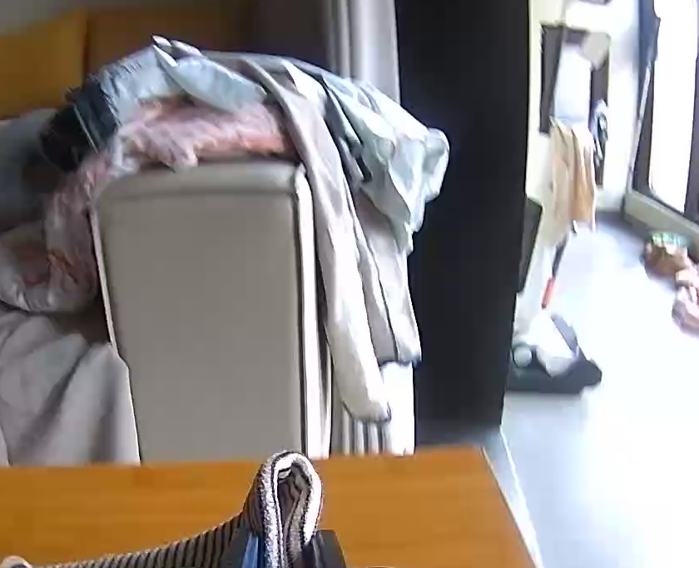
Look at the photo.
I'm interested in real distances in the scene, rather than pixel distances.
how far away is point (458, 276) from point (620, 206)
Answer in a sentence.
I get 2.76 m.
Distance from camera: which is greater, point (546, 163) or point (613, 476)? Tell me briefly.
Point (546, 163), by depth.
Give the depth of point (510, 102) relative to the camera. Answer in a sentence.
It's about 1.12 m away.
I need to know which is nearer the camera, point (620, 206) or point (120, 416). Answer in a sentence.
Point (120, 416) sits closer.
